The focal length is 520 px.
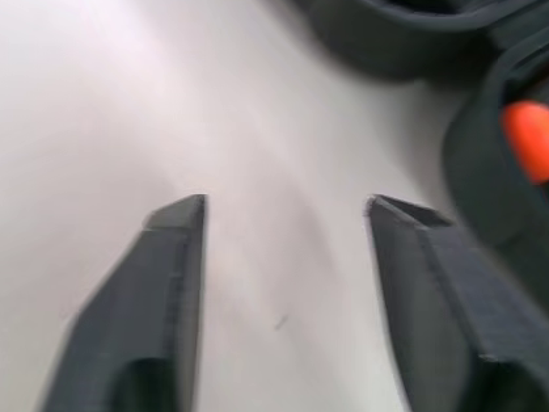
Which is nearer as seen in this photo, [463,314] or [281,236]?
[463,314]

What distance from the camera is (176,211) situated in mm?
109

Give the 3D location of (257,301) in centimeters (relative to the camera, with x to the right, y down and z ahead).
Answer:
(-0.4, 2.2, 12.2)

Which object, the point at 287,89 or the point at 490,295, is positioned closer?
the point at 490,295

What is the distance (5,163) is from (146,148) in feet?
0.112

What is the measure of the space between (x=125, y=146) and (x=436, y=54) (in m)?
0.087

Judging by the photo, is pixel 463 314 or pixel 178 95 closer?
pixel 463 314

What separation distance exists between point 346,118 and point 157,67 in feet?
0.183

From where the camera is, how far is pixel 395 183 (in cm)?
14.4

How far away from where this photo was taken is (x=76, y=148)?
0.417 feet

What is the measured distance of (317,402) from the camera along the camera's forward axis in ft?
0.374

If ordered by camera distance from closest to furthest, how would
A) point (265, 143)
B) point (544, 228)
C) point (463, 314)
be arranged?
point (463, 314)
point (544, 228)
point (265, 143)

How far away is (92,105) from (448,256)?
9.8 cm

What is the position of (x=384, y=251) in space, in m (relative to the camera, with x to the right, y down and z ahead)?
(0.023, 0.010, 0.111)

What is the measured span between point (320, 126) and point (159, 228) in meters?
0.069

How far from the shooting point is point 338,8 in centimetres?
13.6

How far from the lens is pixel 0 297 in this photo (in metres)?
0.110

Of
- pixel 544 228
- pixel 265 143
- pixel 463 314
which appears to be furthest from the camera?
pixel 265 143

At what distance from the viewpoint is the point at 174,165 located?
13.1 cm

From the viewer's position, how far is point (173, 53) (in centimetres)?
14.5

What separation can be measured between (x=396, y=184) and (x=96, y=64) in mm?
89

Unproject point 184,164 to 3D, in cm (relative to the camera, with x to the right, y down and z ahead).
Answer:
(-2.3, -1.1, 13.1)

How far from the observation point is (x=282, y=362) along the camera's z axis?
0.382 ft
